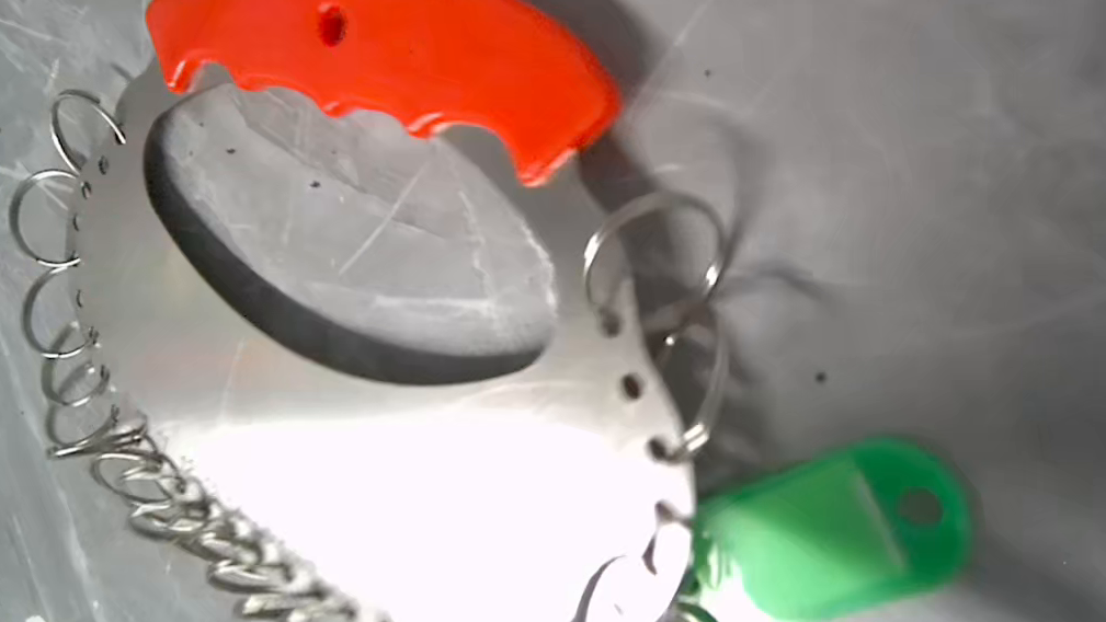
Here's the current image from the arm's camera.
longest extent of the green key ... 43 mm
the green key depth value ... 111 mm
